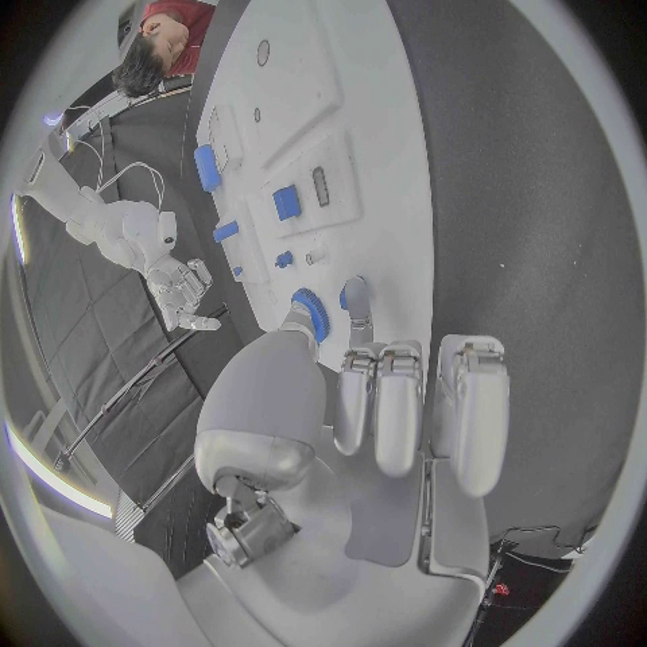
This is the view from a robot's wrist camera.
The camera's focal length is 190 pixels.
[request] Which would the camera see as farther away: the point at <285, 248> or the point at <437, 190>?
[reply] point at <285, 248>
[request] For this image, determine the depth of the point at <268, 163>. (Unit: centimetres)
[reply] 15.7
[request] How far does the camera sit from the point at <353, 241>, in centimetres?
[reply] 14.0
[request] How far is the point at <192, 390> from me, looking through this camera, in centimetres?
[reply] 99.2
